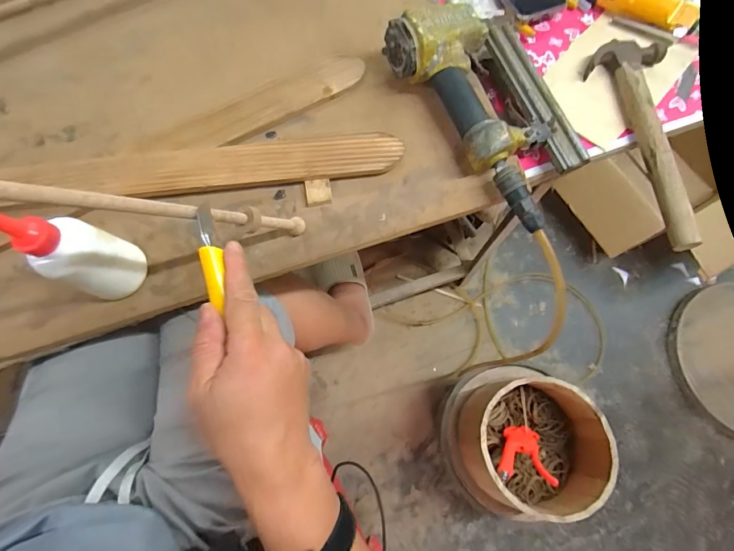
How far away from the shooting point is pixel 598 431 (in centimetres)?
61.7

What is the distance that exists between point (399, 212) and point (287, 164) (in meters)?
0.14

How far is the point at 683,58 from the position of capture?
486 mm

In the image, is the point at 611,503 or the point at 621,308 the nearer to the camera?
the point at 611,503

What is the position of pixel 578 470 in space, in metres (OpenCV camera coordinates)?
(0.362, 0.333, 0.658)

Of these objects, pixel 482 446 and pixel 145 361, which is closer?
pixel 145 361

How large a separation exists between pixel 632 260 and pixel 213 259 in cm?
113.7

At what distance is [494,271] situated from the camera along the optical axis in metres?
1.06

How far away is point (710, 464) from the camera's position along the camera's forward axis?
0.91 meters

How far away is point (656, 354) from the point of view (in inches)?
38.48

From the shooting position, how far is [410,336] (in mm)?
1027

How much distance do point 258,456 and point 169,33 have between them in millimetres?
536

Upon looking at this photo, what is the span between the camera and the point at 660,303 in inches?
39.99

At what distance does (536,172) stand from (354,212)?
0.23 metres

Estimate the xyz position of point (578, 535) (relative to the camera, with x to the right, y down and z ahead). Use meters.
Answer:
(0.480, 0.589, 0.871)

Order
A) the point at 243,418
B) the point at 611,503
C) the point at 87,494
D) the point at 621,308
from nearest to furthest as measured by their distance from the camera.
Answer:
1. the point at 243,418
2. the point at 87,494
3. the point at 611,503
4. the point at 621,308

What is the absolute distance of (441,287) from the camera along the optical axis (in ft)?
3.46

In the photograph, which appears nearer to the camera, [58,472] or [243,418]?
[243,418]

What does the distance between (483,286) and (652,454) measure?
0.56 m

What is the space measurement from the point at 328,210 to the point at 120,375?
0.33m

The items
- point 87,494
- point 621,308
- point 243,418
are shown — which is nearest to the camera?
point 243,418

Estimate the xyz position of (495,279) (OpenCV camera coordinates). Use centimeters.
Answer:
(35.3, 1.2, 105.4)

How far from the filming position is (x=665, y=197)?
0.42m
